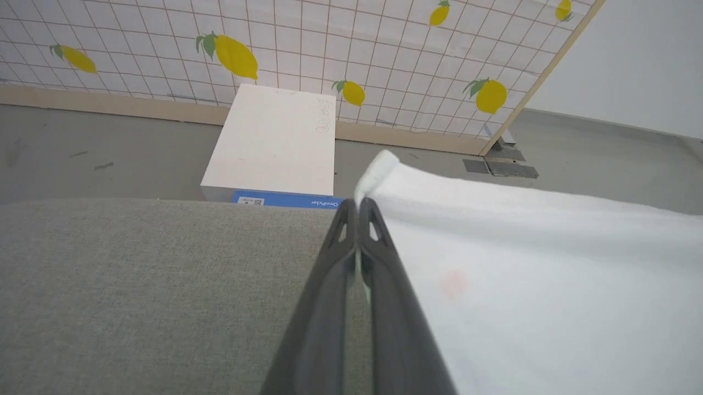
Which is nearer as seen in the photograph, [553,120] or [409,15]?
[409,15]

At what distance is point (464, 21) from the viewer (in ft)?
1.713

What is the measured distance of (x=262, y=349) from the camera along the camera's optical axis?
0.145 metres

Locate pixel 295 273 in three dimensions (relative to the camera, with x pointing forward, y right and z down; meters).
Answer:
(0.177, -0.036, 0.057)

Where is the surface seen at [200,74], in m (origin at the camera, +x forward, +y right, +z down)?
(0.599, -0.338, -0.252)

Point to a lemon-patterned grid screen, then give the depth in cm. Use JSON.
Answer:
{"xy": [329, 44], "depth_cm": 55.4}

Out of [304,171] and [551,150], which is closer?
[304,171]

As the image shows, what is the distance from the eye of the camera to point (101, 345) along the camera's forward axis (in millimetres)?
134

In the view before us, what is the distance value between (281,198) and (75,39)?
549 millimetres

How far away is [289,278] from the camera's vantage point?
0.569 ft

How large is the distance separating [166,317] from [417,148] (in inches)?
29.56

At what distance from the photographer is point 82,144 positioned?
2.082 ft

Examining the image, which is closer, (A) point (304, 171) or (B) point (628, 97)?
(A) point (304, 171)

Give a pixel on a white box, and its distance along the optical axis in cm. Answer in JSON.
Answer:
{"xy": [274, 142], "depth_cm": 53.7}

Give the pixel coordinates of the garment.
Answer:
(522, 264)

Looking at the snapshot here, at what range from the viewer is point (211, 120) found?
2.309ft

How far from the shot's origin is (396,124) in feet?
2.389

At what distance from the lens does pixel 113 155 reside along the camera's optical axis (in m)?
0.625

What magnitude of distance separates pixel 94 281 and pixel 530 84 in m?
0.817

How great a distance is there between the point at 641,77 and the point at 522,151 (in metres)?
0.451
